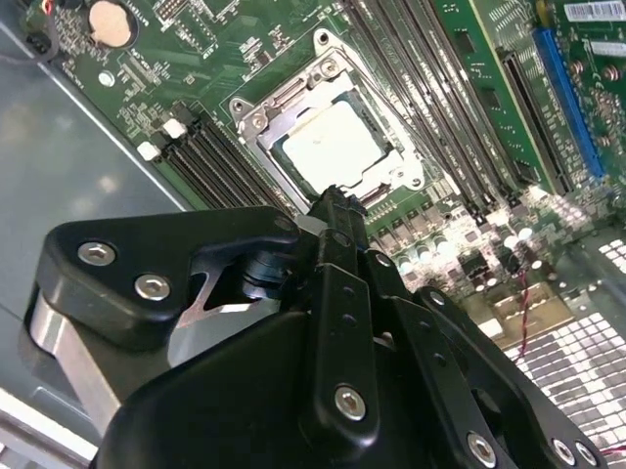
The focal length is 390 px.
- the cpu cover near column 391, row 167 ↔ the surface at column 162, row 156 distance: 126 millimeters.
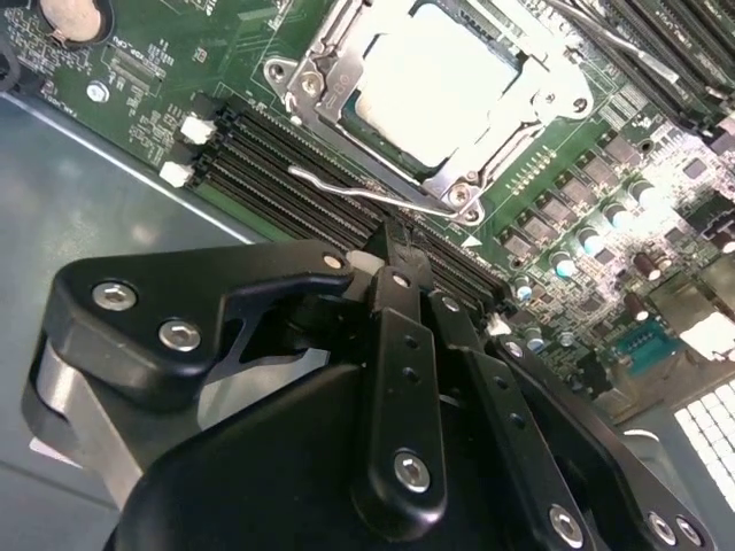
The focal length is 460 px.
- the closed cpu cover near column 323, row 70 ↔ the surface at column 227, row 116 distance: 37 millimeters.
